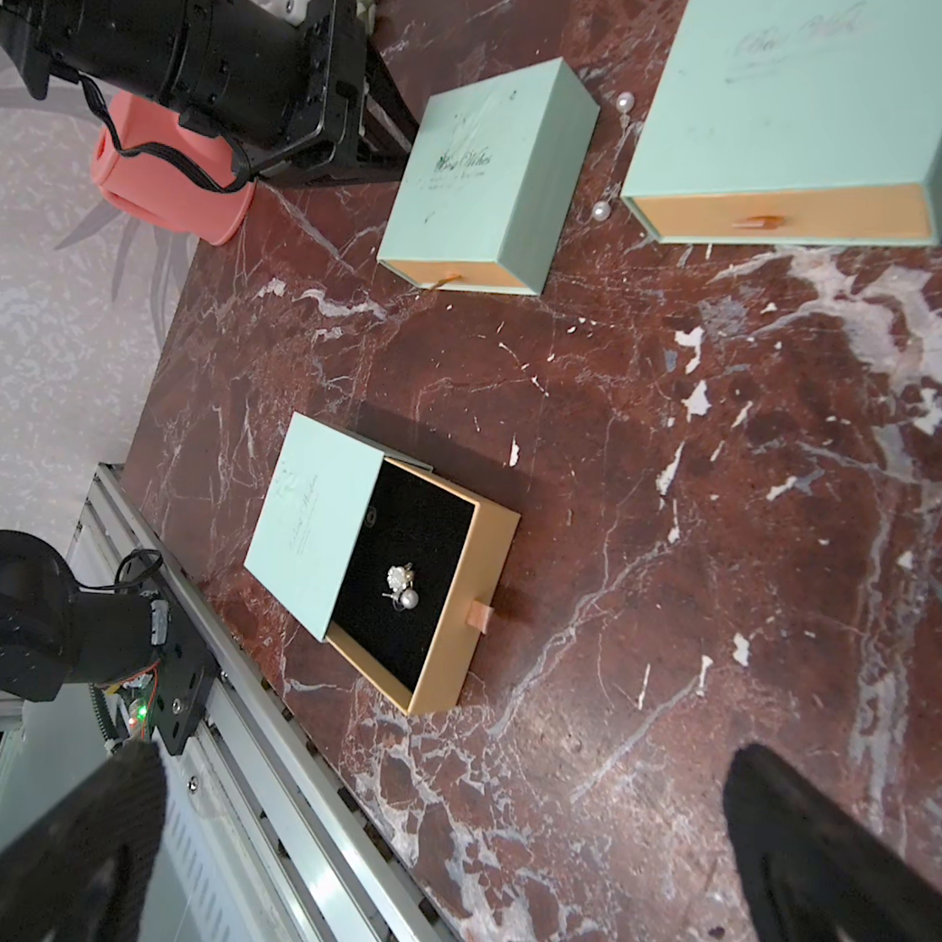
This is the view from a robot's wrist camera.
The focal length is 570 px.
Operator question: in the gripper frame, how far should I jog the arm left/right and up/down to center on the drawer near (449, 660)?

4 mm to the right; 98 mm down

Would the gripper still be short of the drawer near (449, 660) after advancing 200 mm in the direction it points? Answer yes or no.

no

